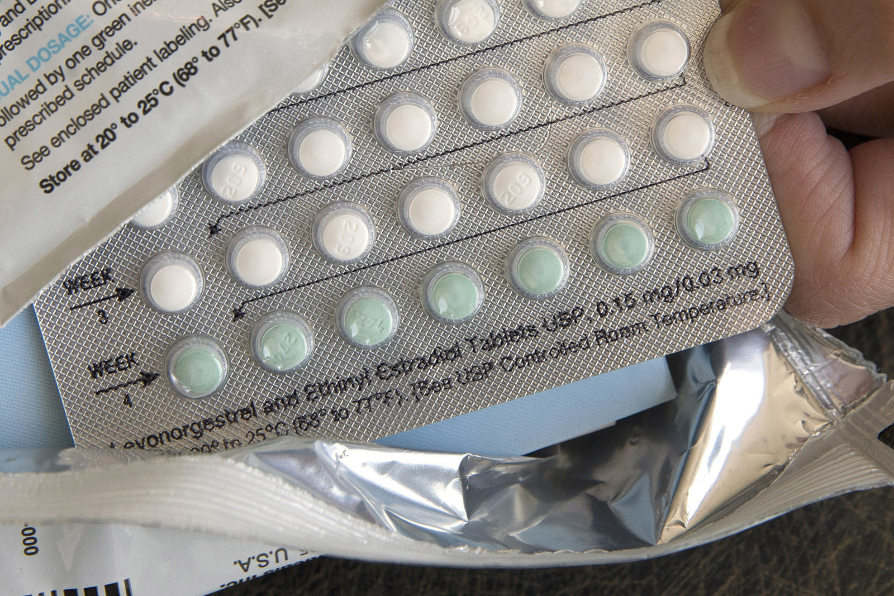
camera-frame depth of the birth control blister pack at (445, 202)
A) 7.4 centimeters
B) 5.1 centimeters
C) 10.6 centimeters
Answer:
C)
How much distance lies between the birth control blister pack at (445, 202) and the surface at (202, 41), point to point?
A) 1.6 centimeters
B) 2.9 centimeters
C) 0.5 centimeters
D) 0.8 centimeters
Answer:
B)
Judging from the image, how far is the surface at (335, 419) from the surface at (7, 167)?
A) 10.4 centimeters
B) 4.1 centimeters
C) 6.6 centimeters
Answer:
B)
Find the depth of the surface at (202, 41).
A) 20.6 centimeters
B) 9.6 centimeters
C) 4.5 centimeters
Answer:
B)
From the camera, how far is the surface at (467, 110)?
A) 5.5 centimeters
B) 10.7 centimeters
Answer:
B)
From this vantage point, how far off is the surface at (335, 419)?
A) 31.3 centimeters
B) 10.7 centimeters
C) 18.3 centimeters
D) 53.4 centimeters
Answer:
B)
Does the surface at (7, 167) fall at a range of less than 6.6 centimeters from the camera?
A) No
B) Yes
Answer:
A)
